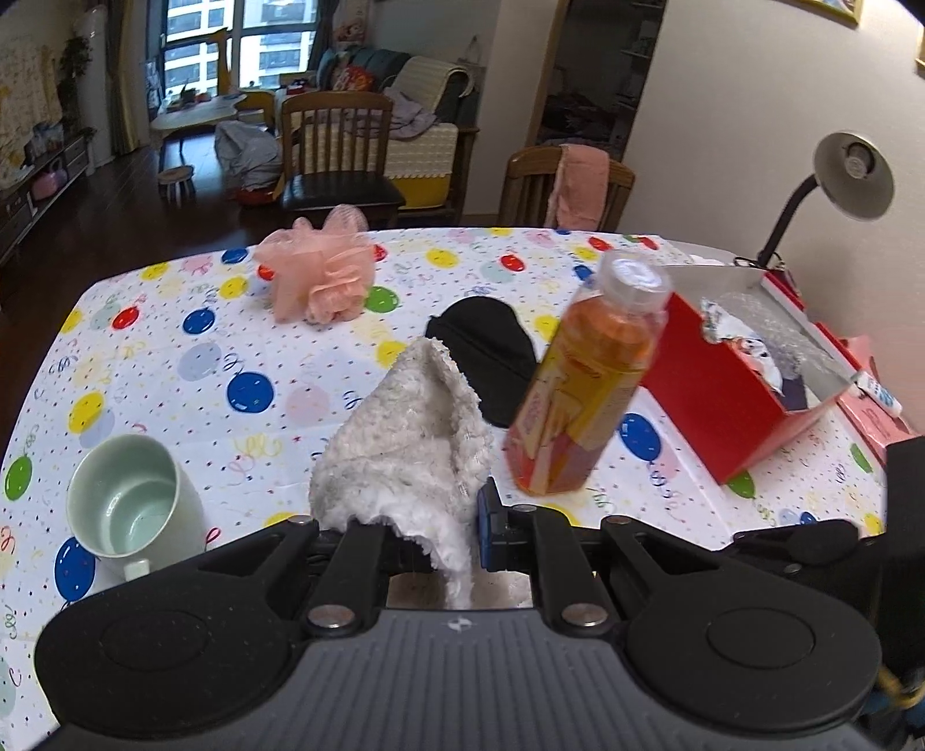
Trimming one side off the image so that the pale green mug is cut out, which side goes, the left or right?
left
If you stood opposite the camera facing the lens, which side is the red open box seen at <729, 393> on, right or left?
left
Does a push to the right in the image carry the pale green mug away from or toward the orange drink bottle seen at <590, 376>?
toward
